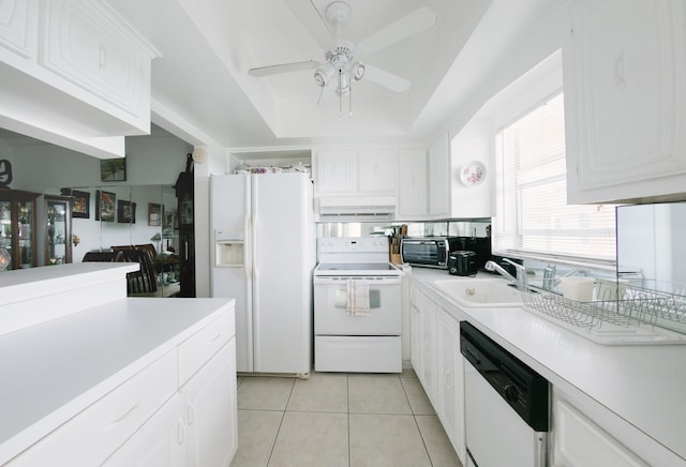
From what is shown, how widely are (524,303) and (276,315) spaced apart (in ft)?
6.00

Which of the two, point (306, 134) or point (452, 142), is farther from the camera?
point (306, 134)

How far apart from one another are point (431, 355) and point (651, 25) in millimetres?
1772

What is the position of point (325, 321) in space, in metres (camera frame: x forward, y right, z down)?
(2.27, -0.16, 0.81)

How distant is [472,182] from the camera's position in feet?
6.97

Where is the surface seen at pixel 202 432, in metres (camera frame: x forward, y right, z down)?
(1.07, -0.61, 0.86)

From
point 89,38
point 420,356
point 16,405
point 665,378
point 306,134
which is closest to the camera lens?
point 16,405

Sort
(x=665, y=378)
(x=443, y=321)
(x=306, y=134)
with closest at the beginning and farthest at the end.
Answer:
(x=665, y=378) < (x=443, y=321) < (x=306, y=134)

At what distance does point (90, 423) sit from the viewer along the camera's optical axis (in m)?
0.61

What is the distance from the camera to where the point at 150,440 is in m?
0.80

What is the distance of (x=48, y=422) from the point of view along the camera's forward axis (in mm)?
510

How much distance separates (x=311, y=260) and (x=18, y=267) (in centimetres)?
205

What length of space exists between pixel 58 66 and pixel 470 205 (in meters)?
2.46

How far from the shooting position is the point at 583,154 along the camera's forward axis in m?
0.93

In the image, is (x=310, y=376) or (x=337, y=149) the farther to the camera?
(x=337, y=149)

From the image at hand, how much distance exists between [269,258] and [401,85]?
168 centimetres

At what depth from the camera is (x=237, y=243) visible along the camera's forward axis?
230cm

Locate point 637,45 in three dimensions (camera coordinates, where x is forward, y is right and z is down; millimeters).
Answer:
(732, 864, -552)

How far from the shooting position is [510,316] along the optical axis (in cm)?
115

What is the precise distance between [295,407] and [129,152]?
3369 millimetres

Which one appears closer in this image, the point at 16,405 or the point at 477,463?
the point at 16,405

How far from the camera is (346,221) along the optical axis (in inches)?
112

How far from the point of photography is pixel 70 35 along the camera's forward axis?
0.92m
